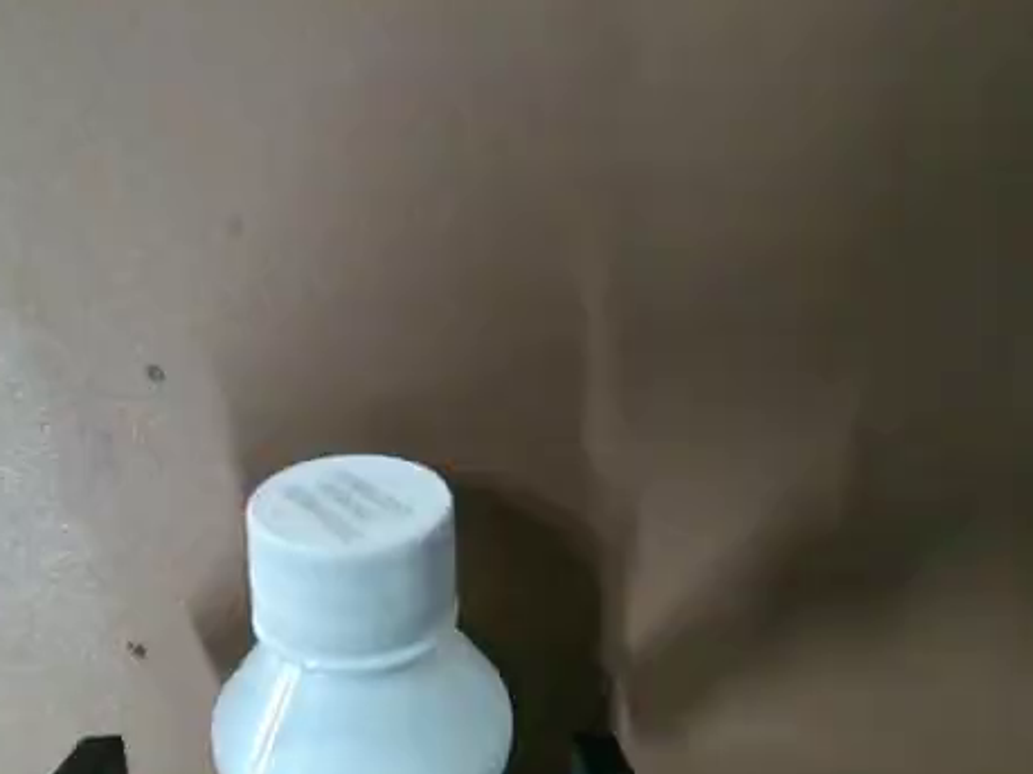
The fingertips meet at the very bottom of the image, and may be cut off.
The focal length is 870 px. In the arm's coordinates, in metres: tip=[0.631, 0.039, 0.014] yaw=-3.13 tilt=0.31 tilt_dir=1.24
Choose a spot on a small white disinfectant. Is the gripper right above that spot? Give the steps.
Small white disinfectant: pixel (358, 671)
Spot straight below the gripper: (355, 752)
Offset right in the picture ≈ 0.005 m
Offset up in the picture ≈ 0.039 m
Picture right, in the arm's axes = (cos(yaw), sin(yaw)) = (cos(-3.13), sin(-3.13)) = (-1.000, -0.012)
Picture up, in the arm's axes = (-sin(yaw), cos(yaw)) = (0.012, -1.000)
Move = offset right * picture right + offset up * picture up = 0.005 * (-1.000, -0.012) + 0.039 * (0.012, -1.000) = (-0.005, -0.039) m
Target = tip + move = (0.631, 0.039) + (-0.005, -0.039) = (0.626, 0.000) m
Length of the move = sqrt((-0.005)^2 + (-0.039)^2) = 0.039 m
Lined up (within 0.02 m)? 0.039 >= 0.02, so no
